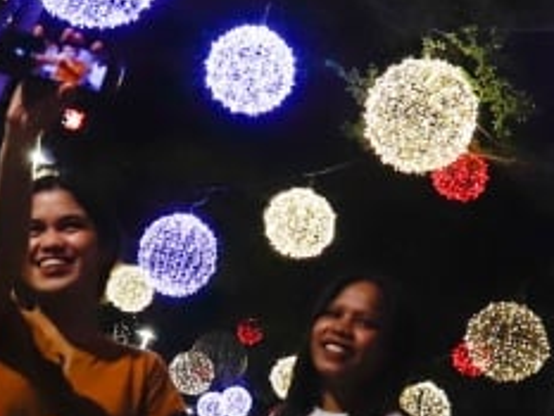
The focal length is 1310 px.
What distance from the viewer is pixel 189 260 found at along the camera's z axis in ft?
36.3

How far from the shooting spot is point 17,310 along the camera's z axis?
297 centimetres

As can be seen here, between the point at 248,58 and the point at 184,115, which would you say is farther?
the point at 184,115

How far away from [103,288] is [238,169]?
45.0ft

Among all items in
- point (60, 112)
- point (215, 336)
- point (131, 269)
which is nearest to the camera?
point (60, 112)

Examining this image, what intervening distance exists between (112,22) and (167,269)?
4073 mm

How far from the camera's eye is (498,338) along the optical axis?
43.0 feet

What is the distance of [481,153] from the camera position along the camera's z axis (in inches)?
499

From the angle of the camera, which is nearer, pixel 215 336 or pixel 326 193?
pixel 326 193

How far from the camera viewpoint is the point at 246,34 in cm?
896

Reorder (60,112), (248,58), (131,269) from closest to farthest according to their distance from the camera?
(60,112) < (248,58) < (131,269)

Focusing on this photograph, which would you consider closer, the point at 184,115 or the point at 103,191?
the point at 103,191

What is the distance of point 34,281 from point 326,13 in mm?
10685

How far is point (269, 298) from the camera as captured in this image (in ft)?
64.0

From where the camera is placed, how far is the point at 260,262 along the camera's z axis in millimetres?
18851

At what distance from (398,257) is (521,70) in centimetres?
481

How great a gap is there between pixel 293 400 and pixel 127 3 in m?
4.16

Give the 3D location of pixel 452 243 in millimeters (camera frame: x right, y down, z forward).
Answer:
(2383, 481, 17711)

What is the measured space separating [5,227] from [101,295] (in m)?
0.49

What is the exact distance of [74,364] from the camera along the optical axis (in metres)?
3.00

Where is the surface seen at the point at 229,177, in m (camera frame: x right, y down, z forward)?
(-0.60, -0.40, 16.77)

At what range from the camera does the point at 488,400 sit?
1829 centimetres

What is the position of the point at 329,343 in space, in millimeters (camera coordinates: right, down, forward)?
(133, 343, 3342)
